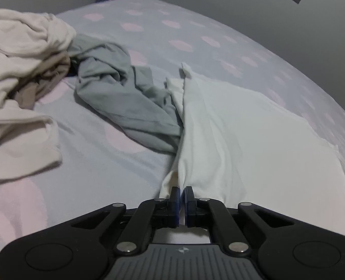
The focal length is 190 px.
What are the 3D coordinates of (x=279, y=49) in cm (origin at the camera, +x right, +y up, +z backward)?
(103.6, 90.1, -147.5)

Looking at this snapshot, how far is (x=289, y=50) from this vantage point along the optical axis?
4.747 feet

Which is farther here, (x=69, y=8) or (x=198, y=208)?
(x=69, y=8)

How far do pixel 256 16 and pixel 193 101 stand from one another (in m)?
1.720

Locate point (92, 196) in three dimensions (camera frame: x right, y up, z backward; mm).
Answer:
(-80, -55, -170)

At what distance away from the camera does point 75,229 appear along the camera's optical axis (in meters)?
0.064

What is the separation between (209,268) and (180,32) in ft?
2.035

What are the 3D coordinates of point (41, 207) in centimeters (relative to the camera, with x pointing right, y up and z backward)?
(-12.8, -6.4, -14.2)

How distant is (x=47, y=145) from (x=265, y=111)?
38.6 cm

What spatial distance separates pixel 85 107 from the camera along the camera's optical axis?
0.234 m

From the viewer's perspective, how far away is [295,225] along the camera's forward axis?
0.060m

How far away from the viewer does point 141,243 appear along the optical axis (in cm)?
6.1

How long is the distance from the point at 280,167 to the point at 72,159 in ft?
1.010

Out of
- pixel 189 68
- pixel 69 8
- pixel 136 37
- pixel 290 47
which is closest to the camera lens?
pixel 189 68

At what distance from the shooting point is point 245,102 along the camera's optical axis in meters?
0.353

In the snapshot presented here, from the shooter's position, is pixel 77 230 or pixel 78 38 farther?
pixel 78 38

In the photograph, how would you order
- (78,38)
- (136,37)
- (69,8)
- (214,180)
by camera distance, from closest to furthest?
(214,180), (78,38), (136,37), (69,8)

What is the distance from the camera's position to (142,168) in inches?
8.23

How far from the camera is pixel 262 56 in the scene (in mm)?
732

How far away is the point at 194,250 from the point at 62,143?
0.639ft

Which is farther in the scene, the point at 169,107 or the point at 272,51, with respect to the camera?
the point at 272,51

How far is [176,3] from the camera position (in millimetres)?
1478

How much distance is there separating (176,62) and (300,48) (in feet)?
5.794
